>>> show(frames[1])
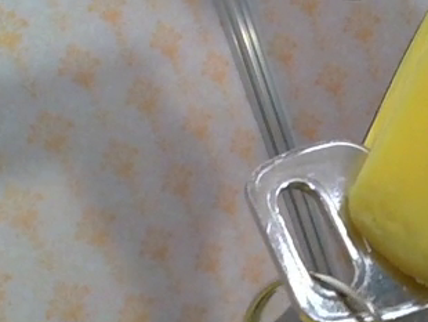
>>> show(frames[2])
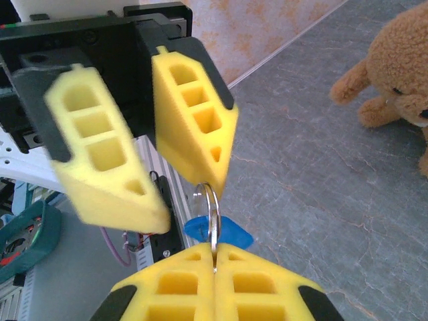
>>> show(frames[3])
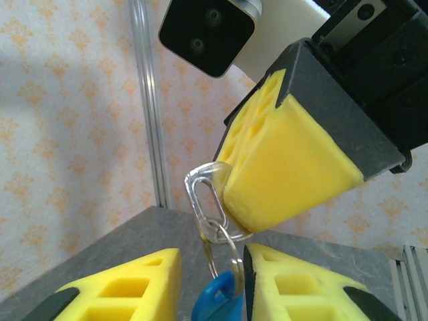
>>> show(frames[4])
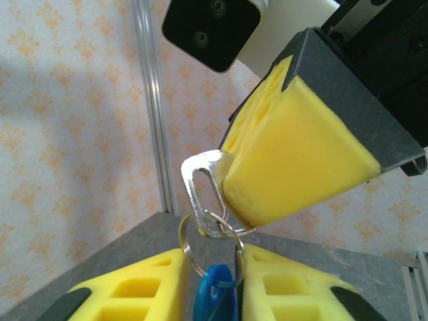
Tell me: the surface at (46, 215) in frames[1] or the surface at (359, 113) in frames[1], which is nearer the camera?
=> The surface at (46, 215) in frames[1]
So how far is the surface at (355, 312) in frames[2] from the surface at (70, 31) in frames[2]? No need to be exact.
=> 40 cm
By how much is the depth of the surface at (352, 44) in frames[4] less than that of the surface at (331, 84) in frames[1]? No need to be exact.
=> 71 cm
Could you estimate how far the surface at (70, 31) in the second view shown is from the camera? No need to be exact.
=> 10 cm
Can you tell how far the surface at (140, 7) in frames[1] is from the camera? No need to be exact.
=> 78 cm
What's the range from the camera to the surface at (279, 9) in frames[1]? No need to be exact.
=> 83 cm
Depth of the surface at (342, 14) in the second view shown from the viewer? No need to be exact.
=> 60 cm
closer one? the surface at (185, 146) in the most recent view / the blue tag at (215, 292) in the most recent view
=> The blue tag at (215, 292) in the most recent view
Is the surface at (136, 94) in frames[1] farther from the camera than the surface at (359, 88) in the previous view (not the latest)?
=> Yep
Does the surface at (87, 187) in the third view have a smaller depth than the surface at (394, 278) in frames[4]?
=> Nope
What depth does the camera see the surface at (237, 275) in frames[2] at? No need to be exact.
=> 7 cm
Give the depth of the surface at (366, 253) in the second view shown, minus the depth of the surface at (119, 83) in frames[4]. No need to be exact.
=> -42 cm
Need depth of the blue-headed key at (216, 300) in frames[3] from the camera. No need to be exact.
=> 8 cm
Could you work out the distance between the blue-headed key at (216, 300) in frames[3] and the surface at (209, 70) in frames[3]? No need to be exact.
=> 11 cm
